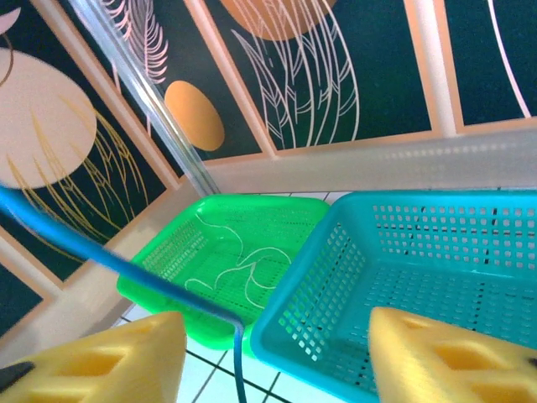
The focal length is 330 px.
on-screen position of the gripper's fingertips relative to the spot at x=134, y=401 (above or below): Above.
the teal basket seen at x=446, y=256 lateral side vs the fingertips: Right.
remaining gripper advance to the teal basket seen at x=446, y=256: 0.281 m.
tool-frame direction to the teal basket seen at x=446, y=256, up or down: Down.
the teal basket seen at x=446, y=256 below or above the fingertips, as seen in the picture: Above.
